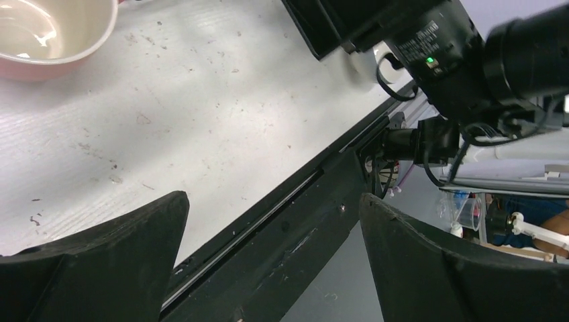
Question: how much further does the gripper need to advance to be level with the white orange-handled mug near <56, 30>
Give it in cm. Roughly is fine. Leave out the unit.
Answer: 14

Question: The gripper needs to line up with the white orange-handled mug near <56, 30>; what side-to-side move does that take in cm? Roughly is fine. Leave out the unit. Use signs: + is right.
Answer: -17

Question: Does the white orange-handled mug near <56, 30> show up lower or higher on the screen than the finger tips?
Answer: higher

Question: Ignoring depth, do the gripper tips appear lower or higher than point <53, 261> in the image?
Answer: higher

